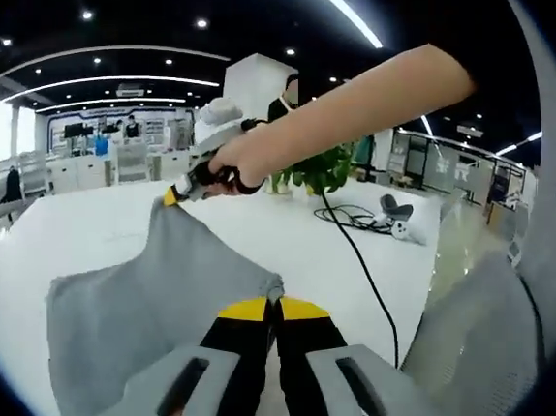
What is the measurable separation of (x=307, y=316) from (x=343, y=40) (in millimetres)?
3904

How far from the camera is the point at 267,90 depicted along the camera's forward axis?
3195 mm

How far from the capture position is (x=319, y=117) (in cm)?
18.2

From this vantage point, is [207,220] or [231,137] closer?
[231,137]

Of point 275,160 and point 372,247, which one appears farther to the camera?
point 372,247

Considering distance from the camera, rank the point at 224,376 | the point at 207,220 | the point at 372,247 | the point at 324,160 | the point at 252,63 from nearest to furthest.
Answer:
the point at 224,376
the point at 372,247
the point at 207,220
the point at 324,160
the point at 252,63

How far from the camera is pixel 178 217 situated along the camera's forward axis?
0.301m

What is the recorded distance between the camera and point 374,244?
54.9cm

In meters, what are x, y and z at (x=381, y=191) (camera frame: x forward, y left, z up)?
(1.404, -0.775, 0.125)

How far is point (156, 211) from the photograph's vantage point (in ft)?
1.023

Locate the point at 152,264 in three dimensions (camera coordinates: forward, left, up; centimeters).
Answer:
(28.9, 21.1, -9.6)

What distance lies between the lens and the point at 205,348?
5.6cm

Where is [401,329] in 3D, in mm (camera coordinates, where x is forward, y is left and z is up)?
(244, -198, -198)

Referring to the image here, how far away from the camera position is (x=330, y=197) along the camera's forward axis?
100.7 cm

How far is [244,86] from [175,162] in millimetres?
1923

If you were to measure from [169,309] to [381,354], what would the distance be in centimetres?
30.4

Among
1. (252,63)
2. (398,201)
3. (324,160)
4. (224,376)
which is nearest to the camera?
(224,376)

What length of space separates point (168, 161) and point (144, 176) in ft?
1.243

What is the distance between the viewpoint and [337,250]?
1.638ft

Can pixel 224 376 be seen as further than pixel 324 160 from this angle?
No

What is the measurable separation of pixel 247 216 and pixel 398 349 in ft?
1.819

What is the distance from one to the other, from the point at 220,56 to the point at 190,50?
0.671 meters

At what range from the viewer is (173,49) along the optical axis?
263.5cm
